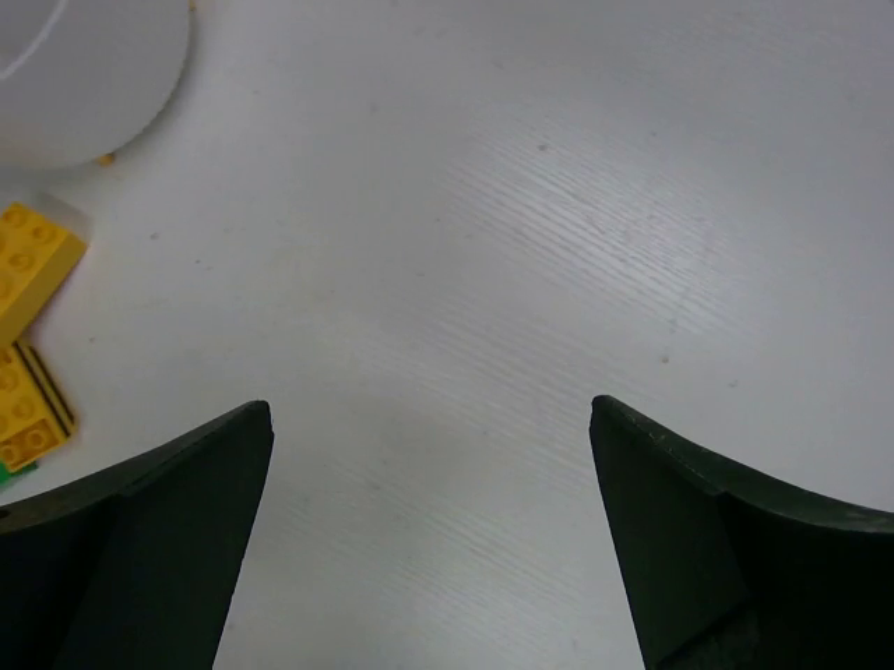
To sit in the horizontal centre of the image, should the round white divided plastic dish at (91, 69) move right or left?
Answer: right
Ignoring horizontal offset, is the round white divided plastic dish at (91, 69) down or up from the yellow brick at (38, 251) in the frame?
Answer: up
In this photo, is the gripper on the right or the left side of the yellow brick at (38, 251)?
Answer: right
